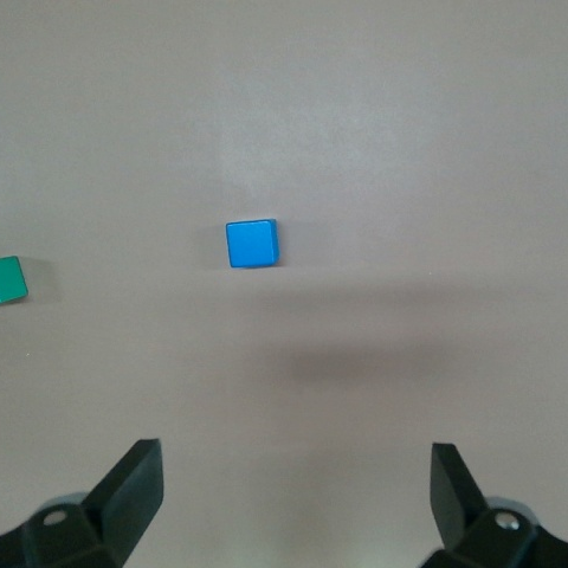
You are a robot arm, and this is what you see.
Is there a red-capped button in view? no
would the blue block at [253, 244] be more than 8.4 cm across no
